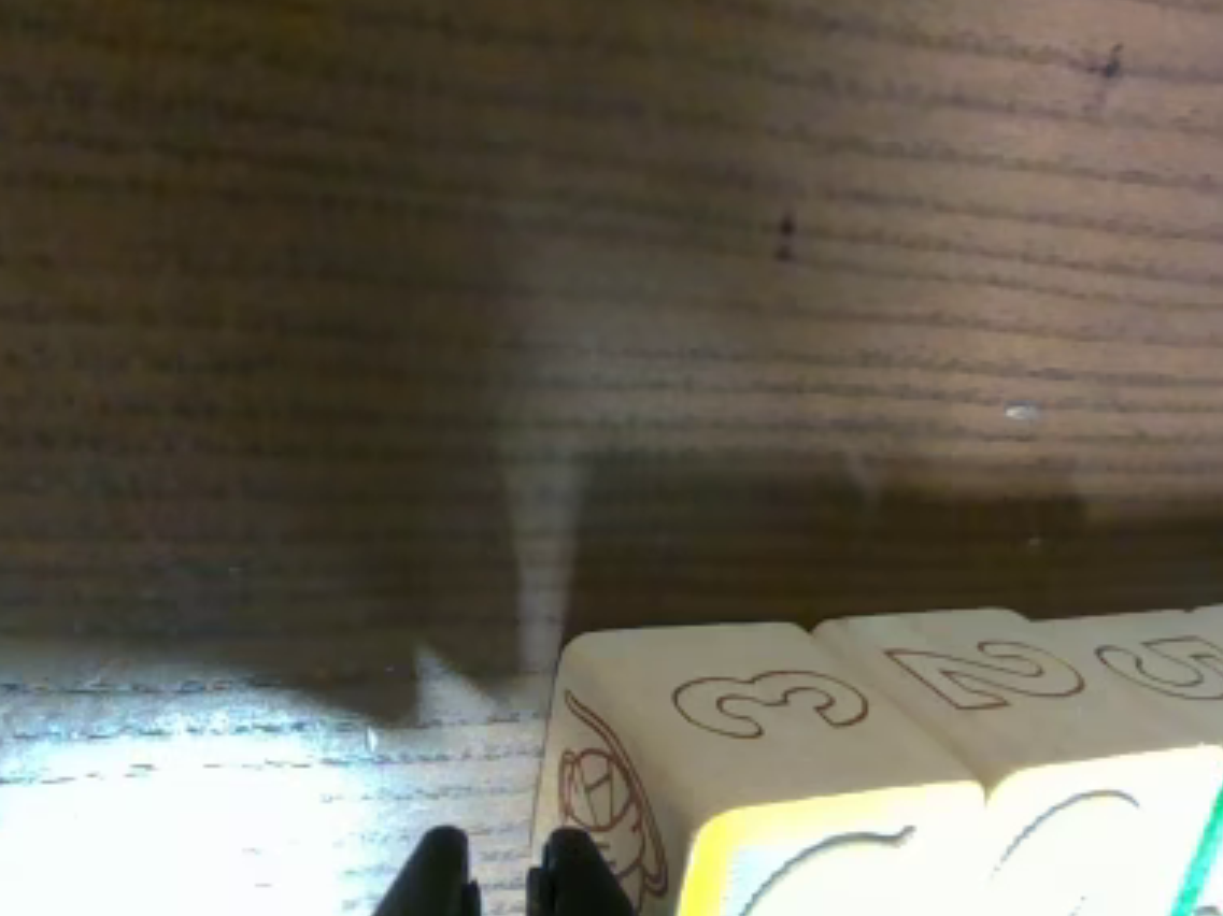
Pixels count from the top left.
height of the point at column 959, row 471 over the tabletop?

roughly 0.0 inches

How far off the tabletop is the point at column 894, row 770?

roughly 1.1 inches

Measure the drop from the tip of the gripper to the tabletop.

roughly 0.7 inches

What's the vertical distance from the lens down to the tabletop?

roughly 3.5 inches

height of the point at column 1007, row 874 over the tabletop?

roughly 1.2 inches

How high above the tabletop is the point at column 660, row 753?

roughly 0.9 inches

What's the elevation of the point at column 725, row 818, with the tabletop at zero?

roughly 1.2 inches

